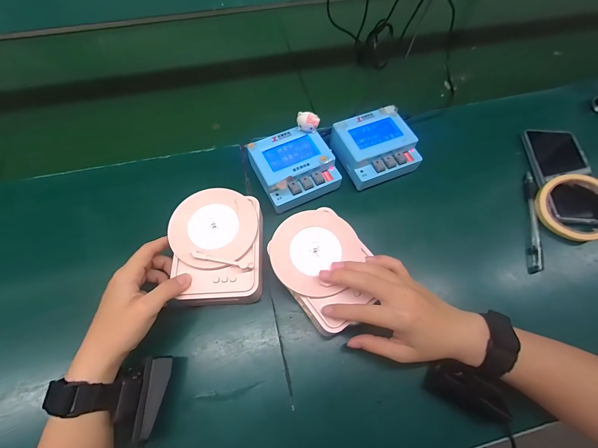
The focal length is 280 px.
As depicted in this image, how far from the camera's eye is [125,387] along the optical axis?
24.4cm

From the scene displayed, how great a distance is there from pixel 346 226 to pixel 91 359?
0.28m

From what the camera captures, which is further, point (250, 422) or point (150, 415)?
point (250, 422)

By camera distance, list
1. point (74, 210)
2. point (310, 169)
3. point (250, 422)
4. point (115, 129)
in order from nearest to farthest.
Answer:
point (250, 422)
point (310, 169)
point (74, 210)
point (115, 129)

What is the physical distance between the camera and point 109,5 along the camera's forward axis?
0.79m

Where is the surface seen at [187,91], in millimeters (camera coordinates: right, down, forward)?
(-243, -290, 609)

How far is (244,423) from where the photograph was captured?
0.29 meters

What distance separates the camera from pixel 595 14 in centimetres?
53.0

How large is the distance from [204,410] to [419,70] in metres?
0.64

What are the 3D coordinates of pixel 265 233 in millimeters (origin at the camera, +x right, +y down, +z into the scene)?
(-46, 12, 379)

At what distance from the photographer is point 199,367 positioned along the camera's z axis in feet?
0.98

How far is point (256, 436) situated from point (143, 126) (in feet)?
1.92

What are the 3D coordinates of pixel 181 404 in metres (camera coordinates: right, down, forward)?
(-0.119, 0.183, 0.282)

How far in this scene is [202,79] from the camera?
611mm

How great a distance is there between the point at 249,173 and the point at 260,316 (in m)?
0.20

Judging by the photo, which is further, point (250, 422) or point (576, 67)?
point (576, 67)

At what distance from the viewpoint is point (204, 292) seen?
0.30 m

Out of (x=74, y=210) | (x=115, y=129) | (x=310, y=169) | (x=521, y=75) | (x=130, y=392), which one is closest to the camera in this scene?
(x=130, y=392)

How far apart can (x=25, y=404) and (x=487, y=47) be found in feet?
3.46

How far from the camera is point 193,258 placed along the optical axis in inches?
11.95

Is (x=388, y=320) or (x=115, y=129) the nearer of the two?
(x=388, y=320)

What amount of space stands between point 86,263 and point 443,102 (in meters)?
0.70

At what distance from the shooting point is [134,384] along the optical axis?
249mm
